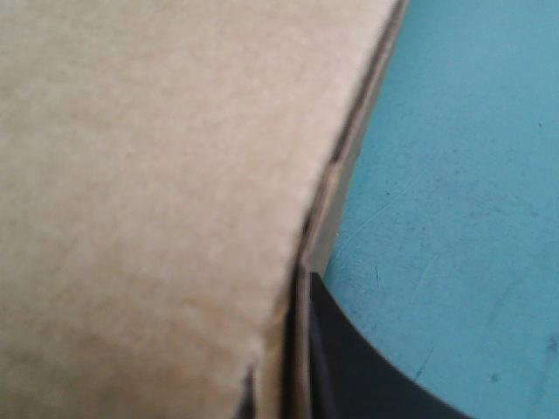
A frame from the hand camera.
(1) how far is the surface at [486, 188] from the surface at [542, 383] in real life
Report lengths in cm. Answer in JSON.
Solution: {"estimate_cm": 11.5}
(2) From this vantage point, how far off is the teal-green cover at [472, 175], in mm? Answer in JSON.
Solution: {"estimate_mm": 285}
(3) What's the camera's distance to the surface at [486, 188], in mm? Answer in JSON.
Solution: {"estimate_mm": 279}
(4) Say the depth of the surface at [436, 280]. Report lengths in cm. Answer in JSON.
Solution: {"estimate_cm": 25.3}
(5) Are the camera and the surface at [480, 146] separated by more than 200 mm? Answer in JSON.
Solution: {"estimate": true}
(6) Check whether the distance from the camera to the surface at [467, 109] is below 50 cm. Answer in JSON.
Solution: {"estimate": true}
